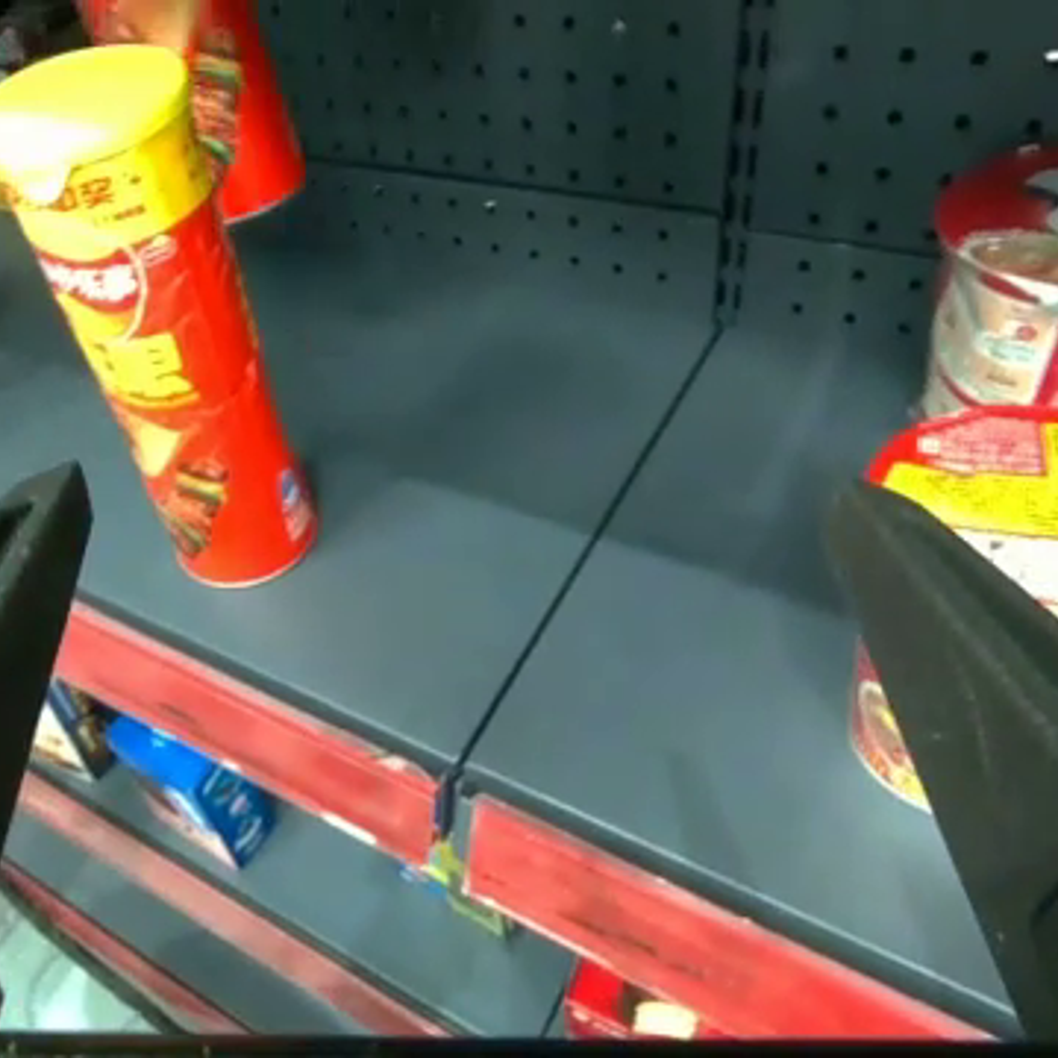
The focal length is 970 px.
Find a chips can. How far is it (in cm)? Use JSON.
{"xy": [83, 136], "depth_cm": 28.0}
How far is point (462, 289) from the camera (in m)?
0.55
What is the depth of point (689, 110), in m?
0.45
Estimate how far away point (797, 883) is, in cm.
30.6
